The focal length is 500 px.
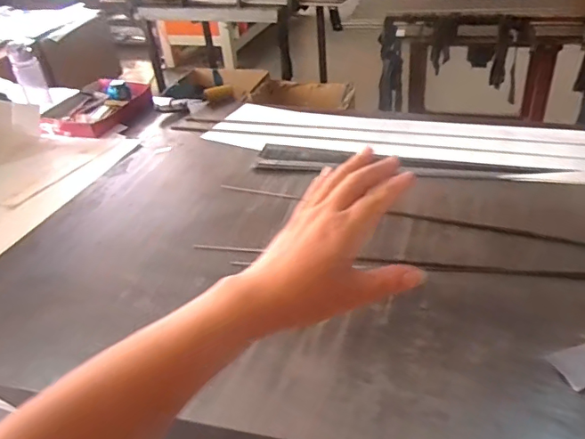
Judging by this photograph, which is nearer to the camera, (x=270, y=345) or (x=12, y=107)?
(x=270, y=345)

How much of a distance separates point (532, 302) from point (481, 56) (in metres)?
1.986

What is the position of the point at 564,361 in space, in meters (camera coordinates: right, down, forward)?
(0.394, 0.204, 0.733)

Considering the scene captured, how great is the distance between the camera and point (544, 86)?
2.115m

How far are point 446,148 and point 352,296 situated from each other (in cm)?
97.6

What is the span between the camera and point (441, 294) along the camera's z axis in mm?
865

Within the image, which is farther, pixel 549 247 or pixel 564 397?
pixel 549 247

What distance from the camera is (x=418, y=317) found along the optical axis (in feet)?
2.769

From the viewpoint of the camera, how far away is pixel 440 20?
193.3 centimetres

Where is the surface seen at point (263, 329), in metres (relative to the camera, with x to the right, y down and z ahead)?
(-0.020, 0.076, 0.354)

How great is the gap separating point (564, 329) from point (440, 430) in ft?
0.895

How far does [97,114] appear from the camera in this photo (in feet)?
5.665

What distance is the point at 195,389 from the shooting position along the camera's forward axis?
33.8 centimetres

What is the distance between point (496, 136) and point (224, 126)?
0.791 meters

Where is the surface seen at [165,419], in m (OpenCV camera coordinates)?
(-0.083, 0.129, 0.332)

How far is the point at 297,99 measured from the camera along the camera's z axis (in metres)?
2.390

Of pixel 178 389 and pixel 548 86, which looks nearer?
pixel 178 389

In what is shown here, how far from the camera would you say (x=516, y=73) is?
2.481 metres

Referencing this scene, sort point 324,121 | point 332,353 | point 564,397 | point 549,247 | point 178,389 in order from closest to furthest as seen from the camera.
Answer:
point 178,389 < point 564,397 < point 332,353 < point 549,247 < point 324,121

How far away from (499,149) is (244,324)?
107.0 centimetres

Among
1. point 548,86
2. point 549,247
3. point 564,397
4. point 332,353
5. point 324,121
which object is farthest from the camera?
point 548,86

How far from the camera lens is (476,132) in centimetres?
131.4

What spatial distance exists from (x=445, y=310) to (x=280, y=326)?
0.556 m
